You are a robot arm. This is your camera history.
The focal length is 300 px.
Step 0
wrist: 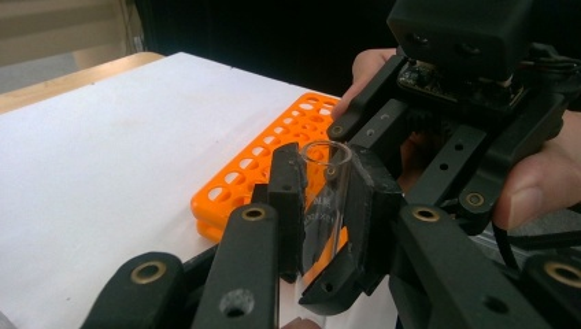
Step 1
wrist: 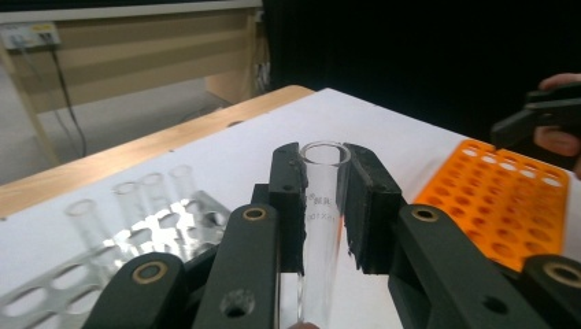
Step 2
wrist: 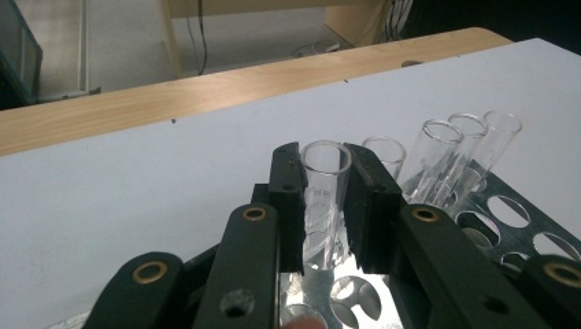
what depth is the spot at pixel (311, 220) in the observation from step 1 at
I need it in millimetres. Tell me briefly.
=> It's roughly 93 mm from the lens.
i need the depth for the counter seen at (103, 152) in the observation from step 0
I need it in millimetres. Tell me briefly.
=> 334 mm.
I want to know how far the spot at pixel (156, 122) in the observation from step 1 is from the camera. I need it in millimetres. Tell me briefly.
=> It's about 1954 mm away.
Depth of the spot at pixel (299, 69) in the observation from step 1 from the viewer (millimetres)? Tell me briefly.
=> It's roughly 1541 mm from the lens.
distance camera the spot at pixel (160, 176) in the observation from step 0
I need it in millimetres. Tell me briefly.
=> The camera is 314 mm from the spot at pixel (160, 176) in the observation from step 0.
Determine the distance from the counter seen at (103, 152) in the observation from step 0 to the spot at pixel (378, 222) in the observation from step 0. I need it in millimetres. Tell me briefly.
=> ~346 mm
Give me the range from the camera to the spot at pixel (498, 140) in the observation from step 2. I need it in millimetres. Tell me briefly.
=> Close to 134 mm.
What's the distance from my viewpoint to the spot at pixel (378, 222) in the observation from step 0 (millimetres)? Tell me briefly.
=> 82 mm or so.
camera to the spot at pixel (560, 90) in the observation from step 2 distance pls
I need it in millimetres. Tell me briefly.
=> Around 382 mm.
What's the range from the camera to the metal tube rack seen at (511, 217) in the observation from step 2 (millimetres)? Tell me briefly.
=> 141 mm from the camera.
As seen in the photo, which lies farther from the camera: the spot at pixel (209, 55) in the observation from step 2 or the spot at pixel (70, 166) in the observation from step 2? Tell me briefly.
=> That would be the spot at pixel (209, 55) in the observation from step 2.
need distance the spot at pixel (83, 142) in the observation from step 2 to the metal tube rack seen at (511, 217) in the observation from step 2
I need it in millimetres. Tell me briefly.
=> approx 312 mm
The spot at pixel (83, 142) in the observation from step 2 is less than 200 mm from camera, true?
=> No.
